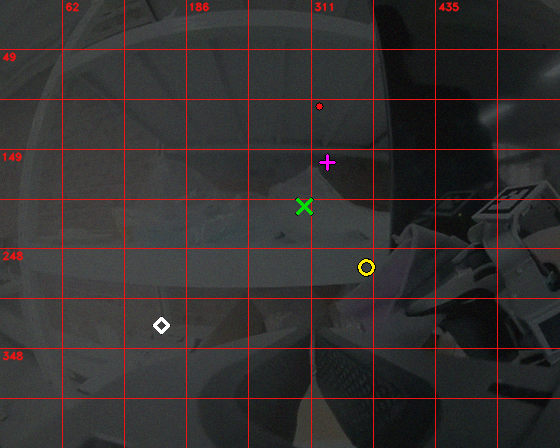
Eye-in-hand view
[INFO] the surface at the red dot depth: 58.1 cm
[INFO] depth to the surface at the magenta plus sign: 95.0 cm
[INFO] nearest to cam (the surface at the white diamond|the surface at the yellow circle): The surface at the yellow circle
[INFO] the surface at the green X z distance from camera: 42.6 cm
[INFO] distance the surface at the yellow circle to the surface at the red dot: 56.7 cm
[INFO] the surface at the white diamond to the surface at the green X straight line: 91.8 cm
